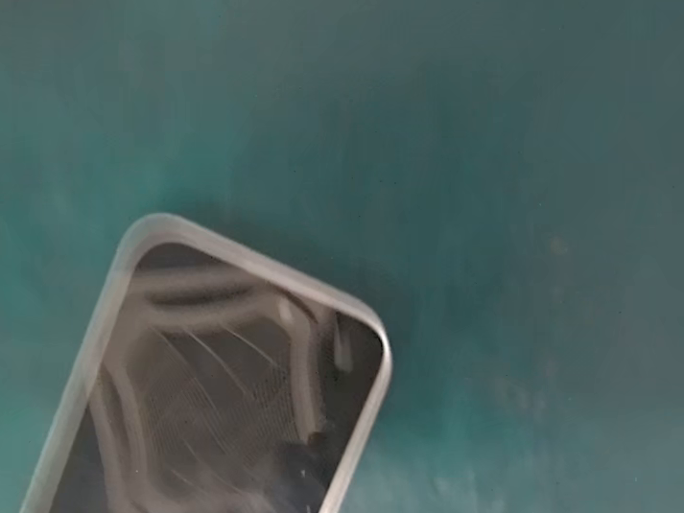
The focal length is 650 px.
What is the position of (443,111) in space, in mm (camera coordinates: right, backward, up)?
(25, -178, 33)

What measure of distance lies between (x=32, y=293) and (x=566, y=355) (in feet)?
0.473

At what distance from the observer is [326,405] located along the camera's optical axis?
16.8 centimetres

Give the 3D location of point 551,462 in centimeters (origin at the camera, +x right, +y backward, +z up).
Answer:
(5.3, -16.8, -5.0)

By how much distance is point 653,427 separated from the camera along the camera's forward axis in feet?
0.553

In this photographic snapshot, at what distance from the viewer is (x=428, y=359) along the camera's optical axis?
17.1 cm

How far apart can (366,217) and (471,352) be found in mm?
43

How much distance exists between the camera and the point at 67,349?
0.170 metres

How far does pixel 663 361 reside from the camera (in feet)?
0.559

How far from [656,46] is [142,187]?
0.445ft

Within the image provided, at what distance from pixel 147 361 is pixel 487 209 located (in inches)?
3.81

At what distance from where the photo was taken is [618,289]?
0.173 meters

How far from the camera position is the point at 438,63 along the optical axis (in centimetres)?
18.0

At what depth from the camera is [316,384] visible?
0.169m

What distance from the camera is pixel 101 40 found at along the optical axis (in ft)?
0.595

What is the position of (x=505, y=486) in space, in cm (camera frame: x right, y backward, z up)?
(4.2, -16.7, -5.6)

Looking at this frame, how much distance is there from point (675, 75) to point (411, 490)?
0.118 meters

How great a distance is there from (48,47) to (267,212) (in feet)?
0.248
